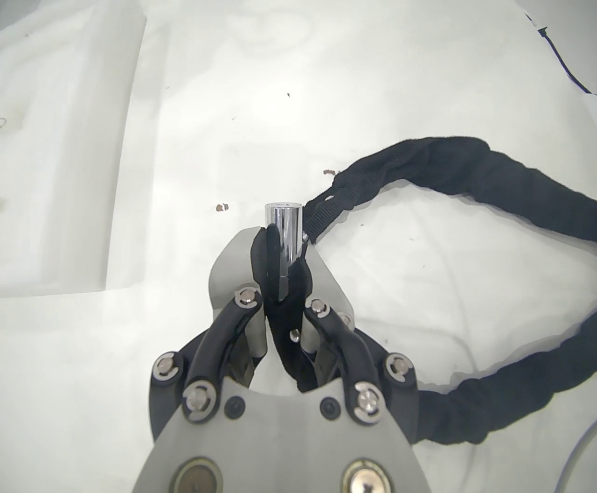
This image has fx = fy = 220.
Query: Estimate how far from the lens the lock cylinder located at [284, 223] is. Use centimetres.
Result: Estimated at 11.0 centimetres.
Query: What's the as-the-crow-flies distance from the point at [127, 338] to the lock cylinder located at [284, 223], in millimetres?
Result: Just about 137 millimetres.
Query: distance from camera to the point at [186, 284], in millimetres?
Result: I'd estimate 152 millimetres.
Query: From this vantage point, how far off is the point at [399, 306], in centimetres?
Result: 13.1 centimetres.
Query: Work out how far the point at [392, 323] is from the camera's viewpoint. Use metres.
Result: About 0.130 metres from the camera.
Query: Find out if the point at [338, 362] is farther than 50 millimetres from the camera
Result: Yep.
